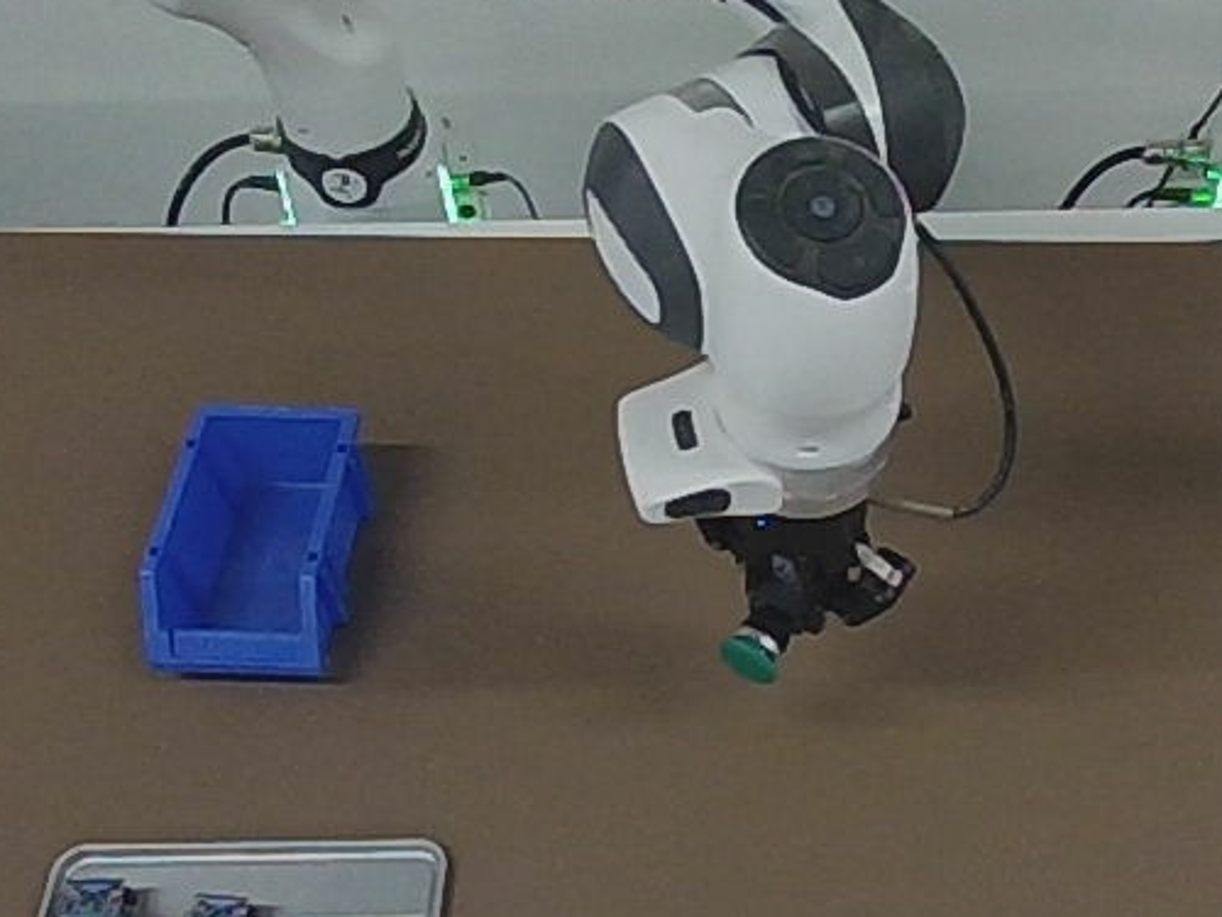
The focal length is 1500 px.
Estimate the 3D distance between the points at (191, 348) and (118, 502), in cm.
15.4
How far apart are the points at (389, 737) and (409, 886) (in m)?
0.105
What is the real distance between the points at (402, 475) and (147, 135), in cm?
108.3
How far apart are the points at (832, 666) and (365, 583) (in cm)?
32.6
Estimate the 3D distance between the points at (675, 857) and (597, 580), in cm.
21.6
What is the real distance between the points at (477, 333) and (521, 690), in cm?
32.8
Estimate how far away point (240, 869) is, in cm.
91.2
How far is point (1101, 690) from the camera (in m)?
0.999
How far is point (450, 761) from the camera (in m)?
0.961
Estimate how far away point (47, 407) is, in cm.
112.2
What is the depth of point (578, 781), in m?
0.955
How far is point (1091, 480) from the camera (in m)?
1.103
